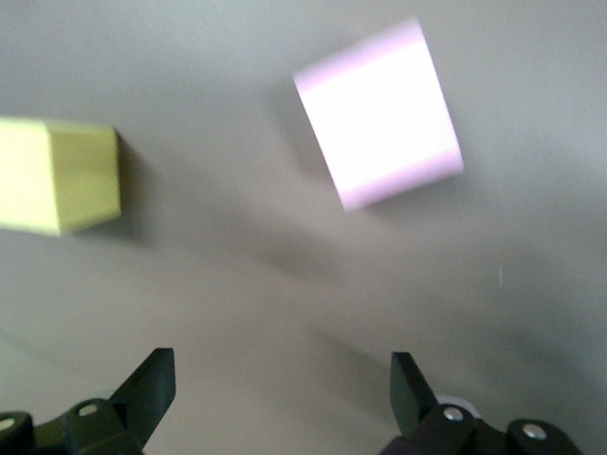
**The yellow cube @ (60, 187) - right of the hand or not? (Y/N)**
N.

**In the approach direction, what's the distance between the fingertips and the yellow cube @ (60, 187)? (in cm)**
5.0

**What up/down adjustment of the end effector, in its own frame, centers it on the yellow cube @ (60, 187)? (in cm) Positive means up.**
8.3

